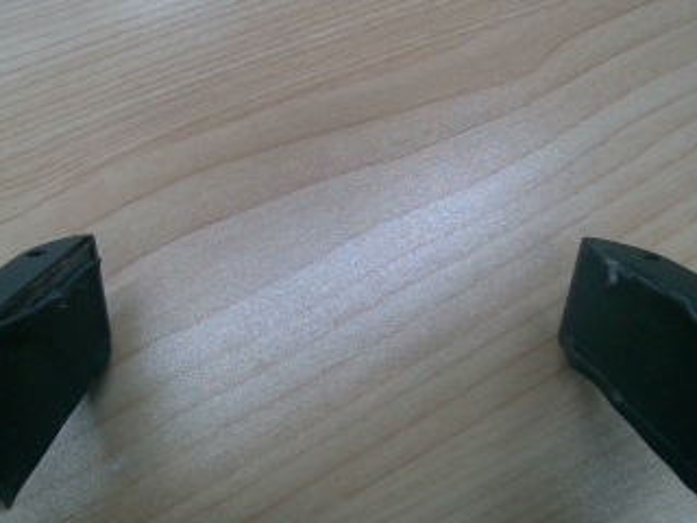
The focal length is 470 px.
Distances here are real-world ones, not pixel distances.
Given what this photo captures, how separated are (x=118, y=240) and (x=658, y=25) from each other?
18.1cm

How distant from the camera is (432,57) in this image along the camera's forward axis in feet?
0.490

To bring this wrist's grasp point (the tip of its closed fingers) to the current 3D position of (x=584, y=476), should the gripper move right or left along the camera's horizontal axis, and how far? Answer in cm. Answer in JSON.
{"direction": "right", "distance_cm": 5.3}

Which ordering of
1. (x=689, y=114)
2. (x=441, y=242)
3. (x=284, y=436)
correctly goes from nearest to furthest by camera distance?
1. (x=284, y=436)
2. (x=441, y=242)
3. (x=689, y=114)

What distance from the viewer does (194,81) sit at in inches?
5.42

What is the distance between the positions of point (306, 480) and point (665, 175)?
5.07 inches

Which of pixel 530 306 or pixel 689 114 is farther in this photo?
pixel 689 114

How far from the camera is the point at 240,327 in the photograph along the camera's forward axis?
0.373 feet

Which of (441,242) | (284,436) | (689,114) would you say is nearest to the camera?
(284,436)

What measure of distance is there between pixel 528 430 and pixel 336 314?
52mm

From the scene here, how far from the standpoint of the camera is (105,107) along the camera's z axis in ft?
0.431

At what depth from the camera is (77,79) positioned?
13.4 centimetres

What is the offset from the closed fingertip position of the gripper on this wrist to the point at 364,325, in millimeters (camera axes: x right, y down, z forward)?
(4, 14, 5)

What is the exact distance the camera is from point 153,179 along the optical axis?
0.125 m

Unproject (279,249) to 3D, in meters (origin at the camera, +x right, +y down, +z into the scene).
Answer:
(-0.018, -0.003, 0.122)

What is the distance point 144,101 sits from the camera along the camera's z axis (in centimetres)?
13.4

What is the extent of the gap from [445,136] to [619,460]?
0.092 m

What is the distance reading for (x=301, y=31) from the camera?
0.148 metres

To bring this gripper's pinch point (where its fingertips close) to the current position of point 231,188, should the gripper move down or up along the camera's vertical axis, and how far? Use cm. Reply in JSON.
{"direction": "up", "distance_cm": 2.2}

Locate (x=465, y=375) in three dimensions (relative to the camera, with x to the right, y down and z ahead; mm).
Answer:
(27, 27, 116)

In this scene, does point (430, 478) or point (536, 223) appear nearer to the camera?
point (430, 478)

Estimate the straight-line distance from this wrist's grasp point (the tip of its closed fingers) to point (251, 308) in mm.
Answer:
26

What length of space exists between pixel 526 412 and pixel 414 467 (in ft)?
0.097

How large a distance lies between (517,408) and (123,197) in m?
0.113

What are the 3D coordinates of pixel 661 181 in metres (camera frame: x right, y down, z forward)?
(0.088, -0.022, 0.141)

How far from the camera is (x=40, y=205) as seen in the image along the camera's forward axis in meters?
0.119
